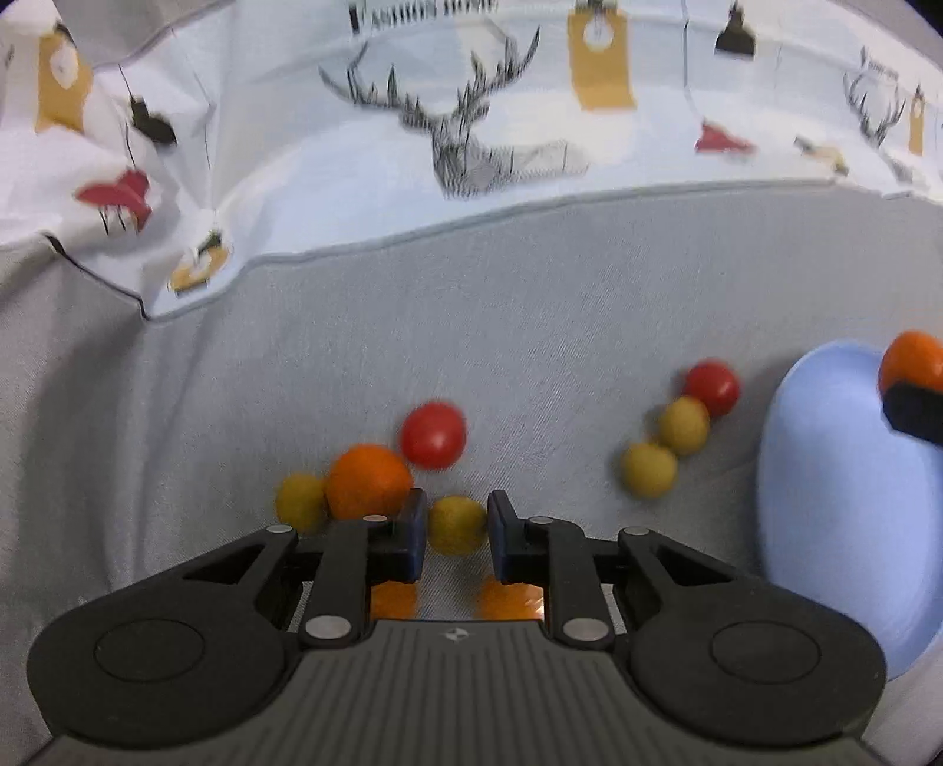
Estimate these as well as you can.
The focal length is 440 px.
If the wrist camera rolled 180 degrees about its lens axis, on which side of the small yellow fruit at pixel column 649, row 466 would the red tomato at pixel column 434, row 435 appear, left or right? right
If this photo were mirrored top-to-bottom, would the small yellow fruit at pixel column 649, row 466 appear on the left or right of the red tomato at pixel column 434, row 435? right
